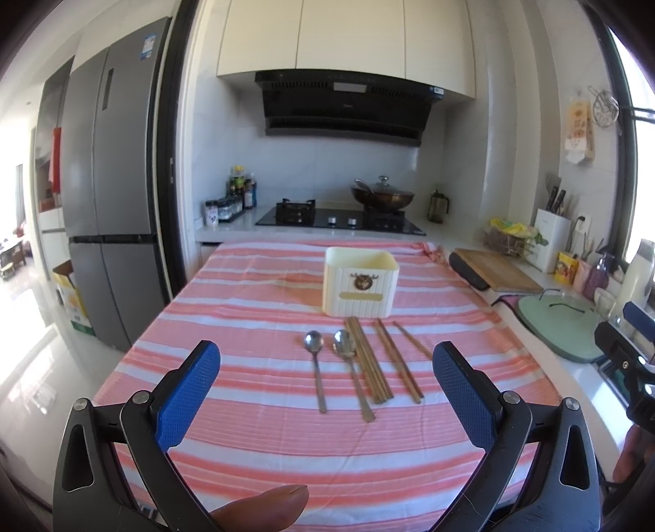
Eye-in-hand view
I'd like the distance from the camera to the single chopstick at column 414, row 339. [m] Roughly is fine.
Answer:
roughly 0.49 meters
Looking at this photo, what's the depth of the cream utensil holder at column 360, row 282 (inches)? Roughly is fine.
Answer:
roughly 21 inches
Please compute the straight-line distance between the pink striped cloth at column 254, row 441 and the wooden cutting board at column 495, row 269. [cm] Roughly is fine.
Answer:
roughly 80 centimeters
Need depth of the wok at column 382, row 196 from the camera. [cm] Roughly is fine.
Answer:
roughly 107 centimeters
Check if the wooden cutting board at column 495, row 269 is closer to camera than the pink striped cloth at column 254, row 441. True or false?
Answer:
false
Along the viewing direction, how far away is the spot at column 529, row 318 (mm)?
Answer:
roughly 432 millimeters
